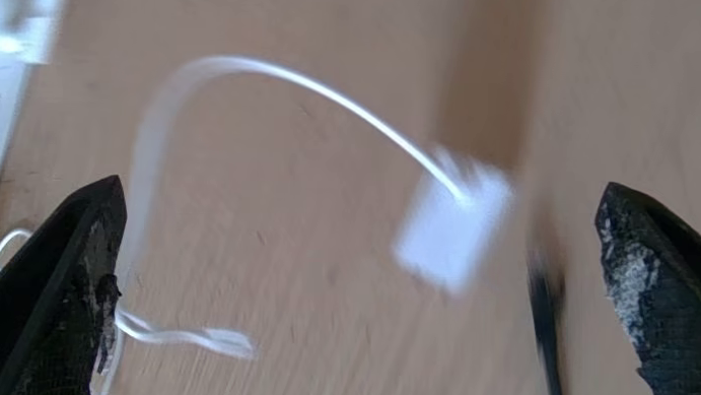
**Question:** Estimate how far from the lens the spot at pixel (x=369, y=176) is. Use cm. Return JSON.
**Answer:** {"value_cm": 31.0}

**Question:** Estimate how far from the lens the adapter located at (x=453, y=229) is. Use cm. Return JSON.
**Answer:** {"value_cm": 29.8}

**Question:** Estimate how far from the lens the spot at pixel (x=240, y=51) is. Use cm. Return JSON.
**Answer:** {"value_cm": 33.1}

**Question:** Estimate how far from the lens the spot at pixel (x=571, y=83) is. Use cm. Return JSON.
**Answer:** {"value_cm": 28.4}

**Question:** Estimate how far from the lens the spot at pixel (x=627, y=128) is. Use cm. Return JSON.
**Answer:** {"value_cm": 27.8}

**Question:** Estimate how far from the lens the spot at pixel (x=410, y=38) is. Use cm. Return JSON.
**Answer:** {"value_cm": 30.5}

